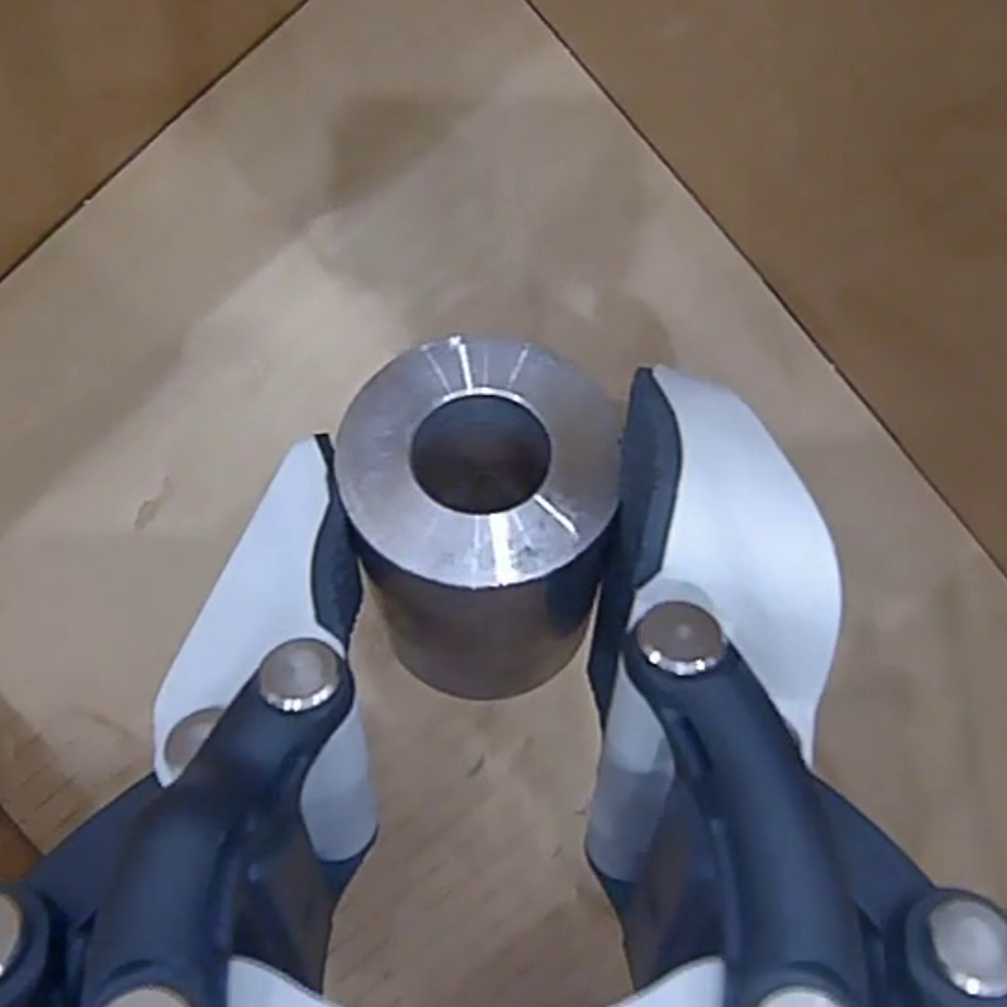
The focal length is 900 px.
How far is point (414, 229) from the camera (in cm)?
20.3
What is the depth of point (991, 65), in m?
0.088
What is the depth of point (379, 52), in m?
0.201
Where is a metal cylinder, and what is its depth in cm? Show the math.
Location: (481, 447)
Edges: (476, 336), (476, 700)
Apparent span = 700 − 336 = 364 px
Physical span ≈ 5.3 cm
Distance from the camera = focal length × physical span / apparent span = 900 × 5.3 / 364 = 13.1 cm
